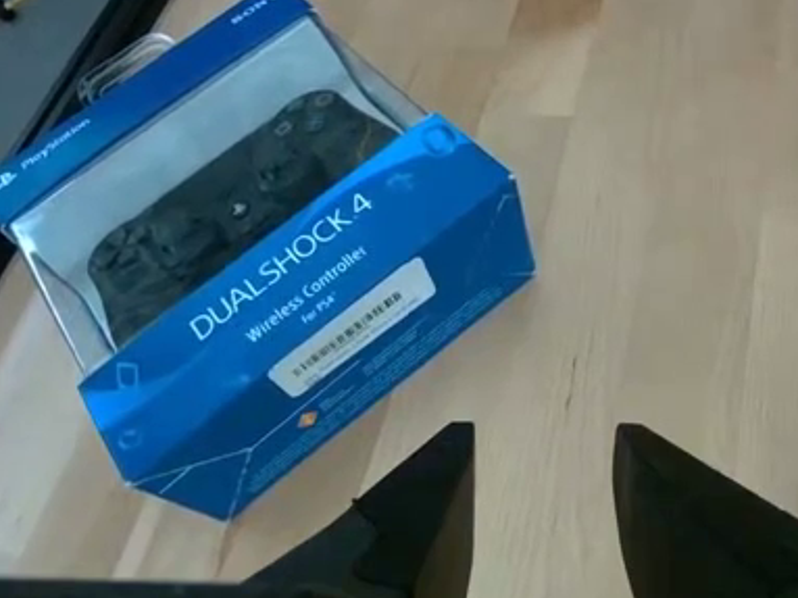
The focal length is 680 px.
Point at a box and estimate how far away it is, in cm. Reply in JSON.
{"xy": [257, 255], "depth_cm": 24.9}
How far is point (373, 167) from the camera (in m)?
0.258
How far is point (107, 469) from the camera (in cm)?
29.9
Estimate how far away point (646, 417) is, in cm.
26.7
